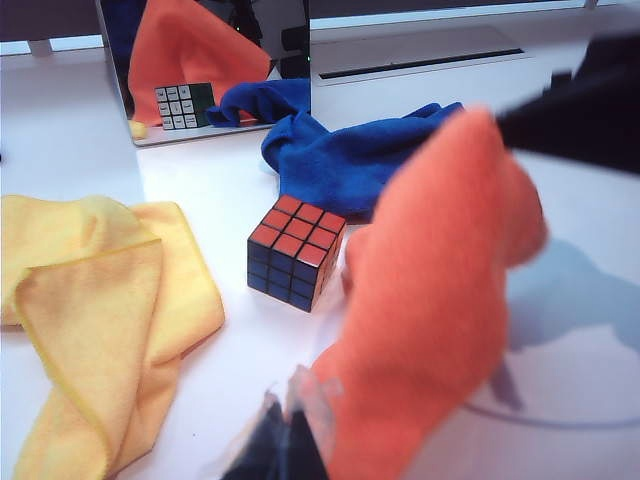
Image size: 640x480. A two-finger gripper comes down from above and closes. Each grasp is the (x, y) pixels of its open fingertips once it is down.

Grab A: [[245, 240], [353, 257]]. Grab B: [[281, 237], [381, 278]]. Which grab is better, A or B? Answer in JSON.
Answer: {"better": "A", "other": "finger_hits_object"}

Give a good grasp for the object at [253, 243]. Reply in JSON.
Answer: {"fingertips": [[243, 247], [349, 252]]}

